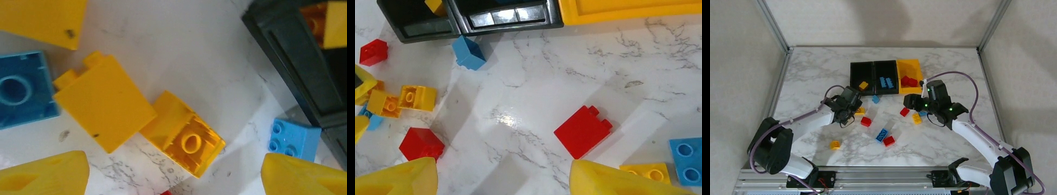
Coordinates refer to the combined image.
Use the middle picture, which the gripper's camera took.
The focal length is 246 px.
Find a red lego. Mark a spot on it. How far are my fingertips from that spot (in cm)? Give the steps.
Where the fingertips would meet: at (503, 171), depth ≈ 9.3 cm
Red lego: at (583, 131), depth ≈ 21.2 cm
Forward = object depth - fingertip depth = 21.2 - 9.3 = 11.9 cm
Right of the fingertips ≈ 7.0 cm
Down from the fingertips ≈ 1.2 cm
Distance = √(forward² + right² + down²) = √(11.9² + 7.0² + 1.2²) = 13.9 cm
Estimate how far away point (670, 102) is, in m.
0.197
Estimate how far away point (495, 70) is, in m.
0.296
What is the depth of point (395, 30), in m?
0.345
